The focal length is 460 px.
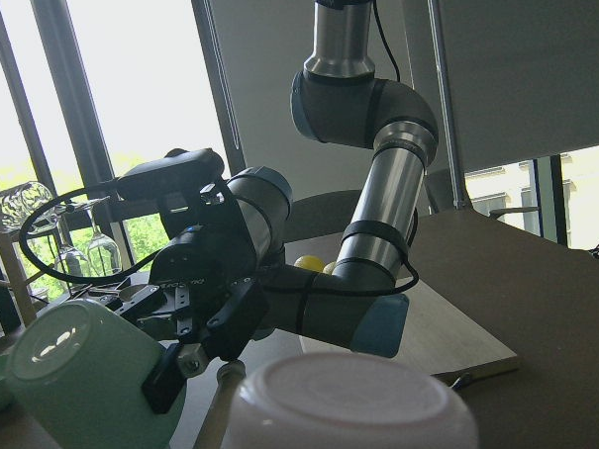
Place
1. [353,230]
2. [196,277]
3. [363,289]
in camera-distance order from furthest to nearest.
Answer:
[353,230] → [363,289] → [196,277]

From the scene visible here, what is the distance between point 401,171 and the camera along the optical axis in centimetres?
58.5

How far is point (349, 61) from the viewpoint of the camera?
69.0 cm

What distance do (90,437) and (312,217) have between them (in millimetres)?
1687

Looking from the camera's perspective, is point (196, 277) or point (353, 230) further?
point (353, 230)

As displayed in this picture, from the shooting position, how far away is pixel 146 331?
1.035 feet

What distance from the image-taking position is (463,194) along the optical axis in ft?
4.52

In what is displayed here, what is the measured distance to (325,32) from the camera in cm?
68.5

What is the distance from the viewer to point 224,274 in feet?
1.14

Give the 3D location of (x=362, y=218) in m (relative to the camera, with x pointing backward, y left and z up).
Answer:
(-0.537, -0.074, 0.007)

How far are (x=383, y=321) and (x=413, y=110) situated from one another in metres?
0.35

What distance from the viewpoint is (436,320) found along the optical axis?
0.67 meters

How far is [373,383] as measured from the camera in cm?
13.3

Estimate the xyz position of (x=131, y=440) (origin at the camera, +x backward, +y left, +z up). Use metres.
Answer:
(-0.235, 0.087, -0.112)

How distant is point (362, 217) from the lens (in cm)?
53.9

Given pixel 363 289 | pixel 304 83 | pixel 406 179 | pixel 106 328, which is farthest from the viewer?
pixel 304 83

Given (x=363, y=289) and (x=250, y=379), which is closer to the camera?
(x=250, y=379)

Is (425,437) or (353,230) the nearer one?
(425,437)

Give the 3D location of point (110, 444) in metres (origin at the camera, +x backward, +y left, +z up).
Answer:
(-0.230, 0.096, -0.111)

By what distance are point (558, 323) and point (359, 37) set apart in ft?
1.61

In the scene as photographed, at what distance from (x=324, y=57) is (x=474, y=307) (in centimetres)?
44.7

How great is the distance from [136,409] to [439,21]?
129.5 cm

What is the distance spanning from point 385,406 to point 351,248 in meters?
0.39
